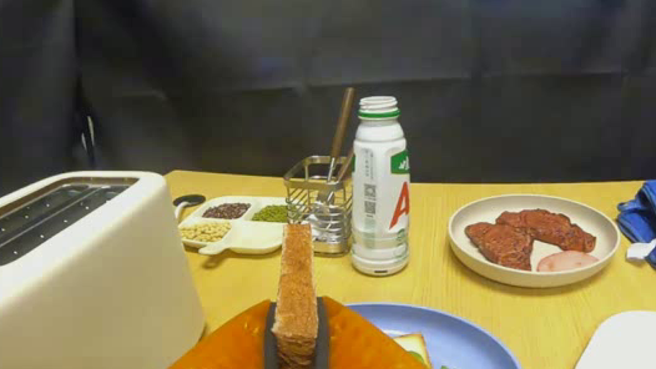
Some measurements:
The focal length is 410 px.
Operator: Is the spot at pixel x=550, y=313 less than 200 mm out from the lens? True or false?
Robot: False.
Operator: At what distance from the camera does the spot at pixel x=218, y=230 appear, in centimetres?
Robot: About 52.8 cm.
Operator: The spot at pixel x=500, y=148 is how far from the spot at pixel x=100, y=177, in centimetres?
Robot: About 69.0 cm.
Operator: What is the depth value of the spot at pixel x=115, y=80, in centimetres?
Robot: About 86.3 cm.
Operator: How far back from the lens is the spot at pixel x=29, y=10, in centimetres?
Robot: About 67.3 cm.
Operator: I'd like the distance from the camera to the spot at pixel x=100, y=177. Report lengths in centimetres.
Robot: About 28.3 cm.
